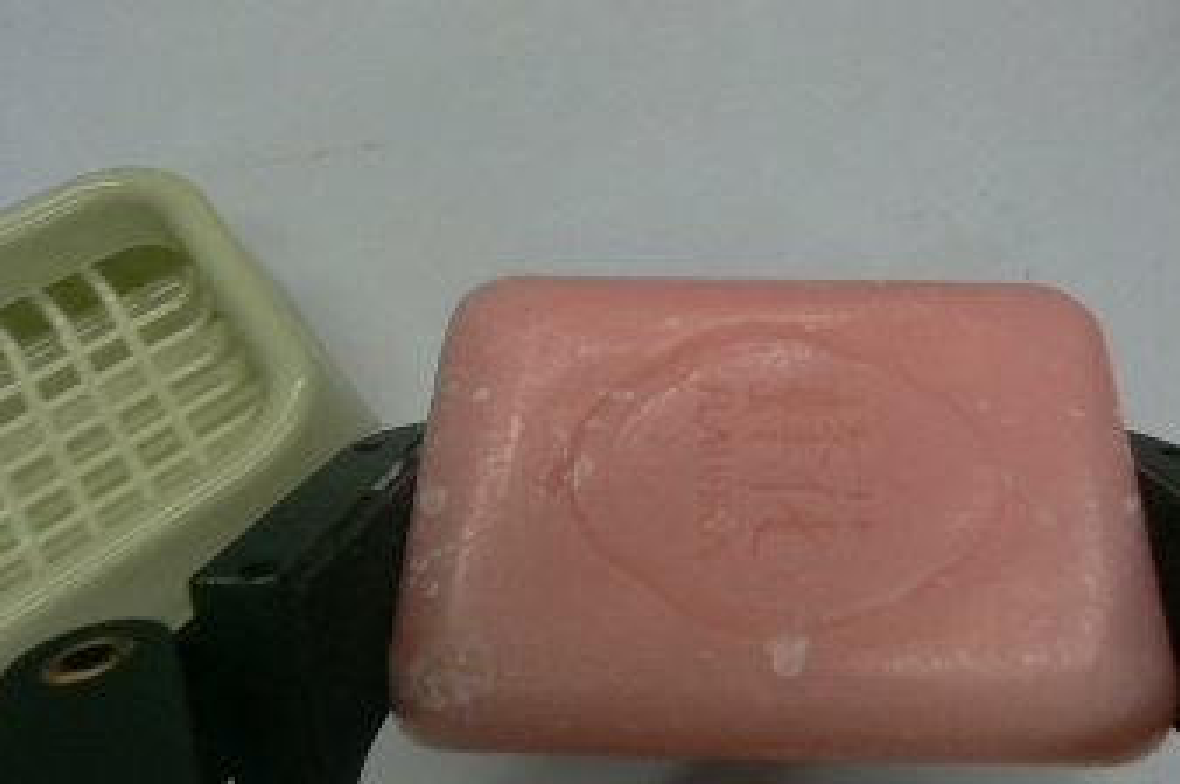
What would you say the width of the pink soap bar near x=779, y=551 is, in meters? 0.044m or so.
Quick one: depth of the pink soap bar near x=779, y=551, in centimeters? Around 6.7cm.
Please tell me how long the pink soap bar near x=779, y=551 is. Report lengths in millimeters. Approximately 68mm.
